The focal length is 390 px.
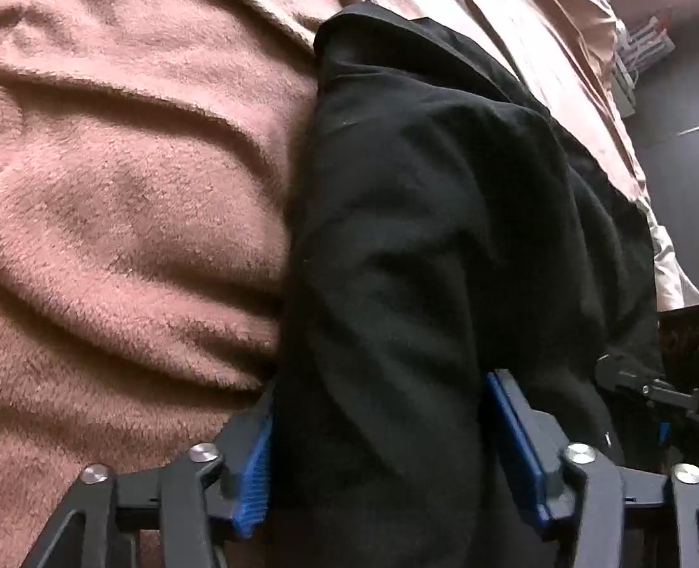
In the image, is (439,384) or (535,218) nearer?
(439,384)

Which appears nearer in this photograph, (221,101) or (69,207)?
(69,207)

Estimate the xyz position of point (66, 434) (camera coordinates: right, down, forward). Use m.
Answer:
(-0.069, 0.036, 0.071)

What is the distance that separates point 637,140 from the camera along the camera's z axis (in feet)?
4.29

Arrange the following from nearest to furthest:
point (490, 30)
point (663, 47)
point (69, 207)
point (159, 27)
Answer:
point (69, 207) → point (159, 27) → point (490, 30) → point (663, 47)

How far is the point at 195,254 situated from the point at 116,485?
0.06 m

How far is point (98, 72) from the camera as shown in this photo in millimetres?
86

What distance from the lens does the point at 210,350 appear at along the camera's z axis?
0.321ft

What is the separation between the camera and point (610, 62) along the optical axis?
556 mm

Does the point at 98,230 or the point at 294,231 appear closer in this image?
the point at 98,230

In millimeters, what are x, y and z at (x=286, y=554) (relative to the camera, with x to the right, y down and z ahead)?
(-18, 70, 84)

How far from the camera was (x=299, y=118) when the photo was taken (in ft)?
0.43

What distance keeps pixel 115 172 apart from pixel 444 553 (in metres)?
0.13

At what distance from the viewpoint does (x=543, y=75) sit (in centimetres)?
34.7

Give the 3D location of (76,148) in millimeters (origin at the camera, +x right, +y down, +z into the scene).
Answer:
(-74, -35, 82)

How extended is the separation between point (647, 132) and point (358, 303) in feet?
6.13

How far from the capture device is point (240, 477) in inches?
2.90

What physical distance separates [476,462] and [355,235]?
69 mm

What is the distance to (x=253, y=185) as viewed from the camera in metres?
0.11

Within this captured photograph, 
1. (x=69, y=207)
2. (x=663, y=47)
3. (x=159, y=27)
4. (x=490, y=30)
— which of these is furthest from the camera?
(x=663, y=47)

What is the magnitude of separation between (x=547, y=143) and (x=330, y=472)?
0.397 feet

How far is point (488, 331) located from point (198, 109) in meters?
0.12

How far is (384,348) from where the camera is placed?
0.302 feet
